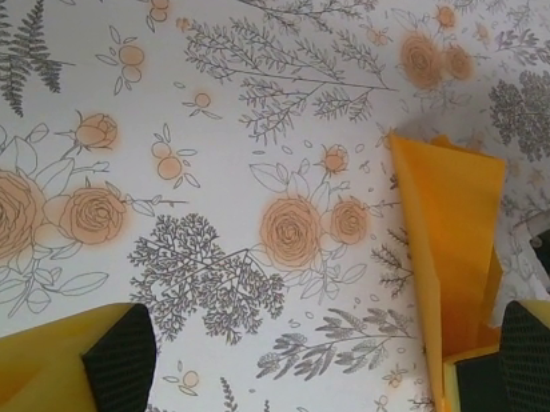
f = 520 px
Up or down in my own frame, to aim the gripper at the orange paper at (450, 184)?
Down

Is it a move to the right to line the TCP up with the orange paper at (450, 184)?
Yes

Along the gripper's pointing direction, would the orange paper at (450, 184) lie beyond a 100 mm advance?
Yes

